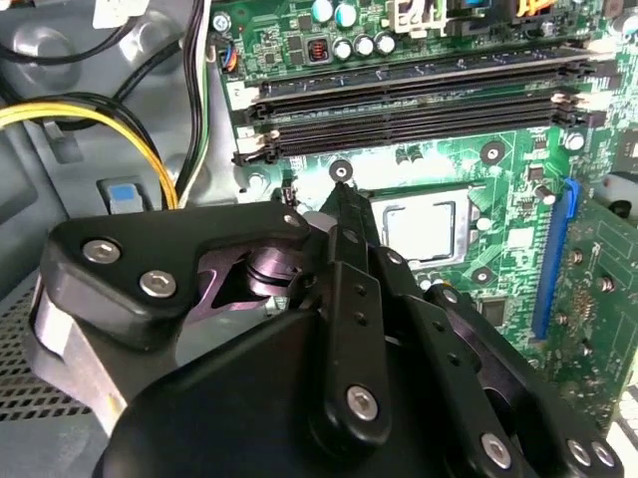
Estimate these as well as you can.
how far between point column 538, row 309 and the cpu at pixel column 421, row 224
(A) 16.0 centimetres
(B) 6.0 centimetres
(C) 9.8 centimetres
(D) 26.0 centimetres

(C) 9.8 centimetres

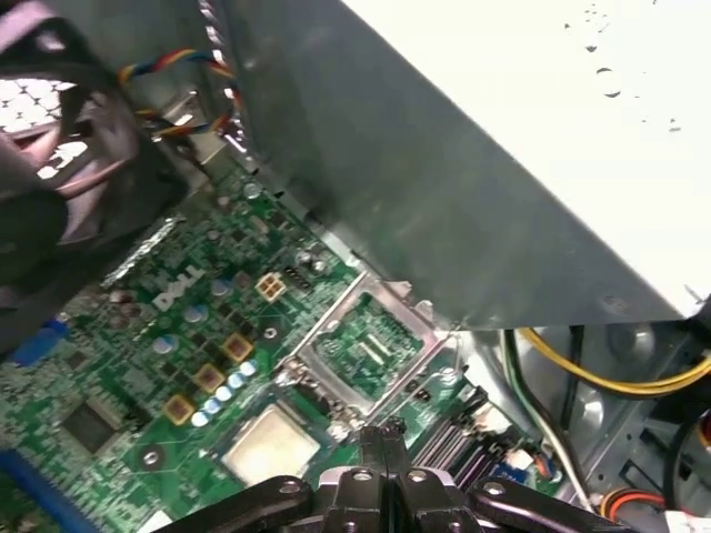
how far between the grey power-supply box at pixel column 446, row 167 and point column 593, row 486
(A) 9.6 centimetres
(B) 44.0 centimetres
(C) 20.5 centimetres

(C) 20.5 centimetres

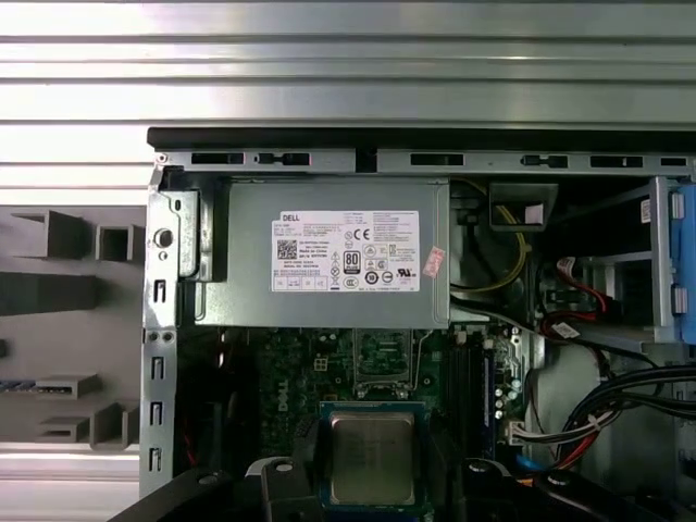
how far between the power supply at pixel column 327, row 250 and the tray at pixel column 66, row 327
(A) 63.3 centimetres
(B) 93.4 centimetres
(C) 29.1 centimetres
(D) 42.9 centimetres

(C) 29.1 centimetres

